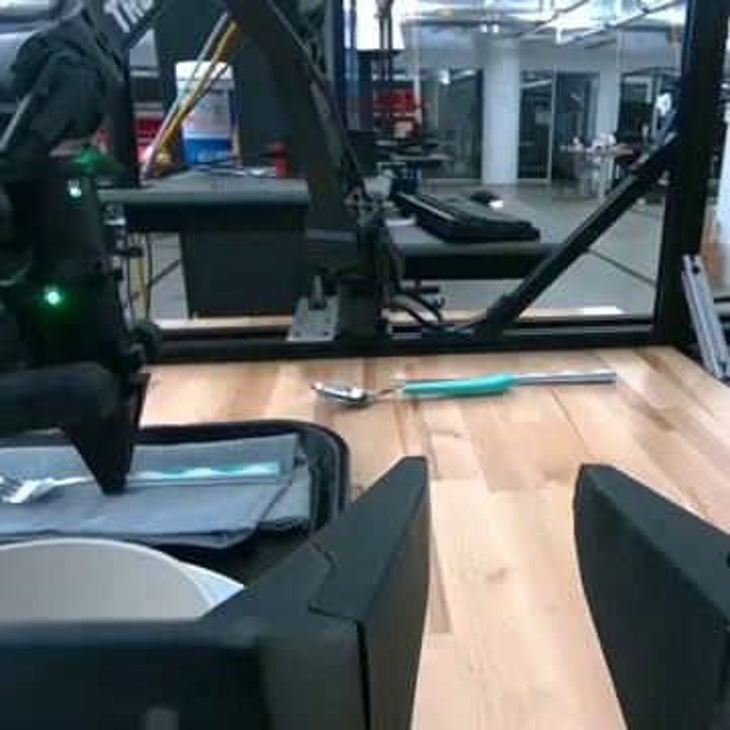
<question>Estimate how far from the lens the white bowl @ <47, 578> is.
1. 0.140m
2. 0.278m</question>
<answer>2.</answer>
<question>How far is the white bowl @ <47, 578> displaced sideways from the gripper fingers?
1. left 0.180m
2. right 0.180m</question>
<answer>1.</answer>
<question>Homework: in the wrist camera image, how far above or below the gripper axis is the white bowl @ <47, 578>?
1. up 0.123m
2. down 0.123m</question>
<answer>2.</answer>
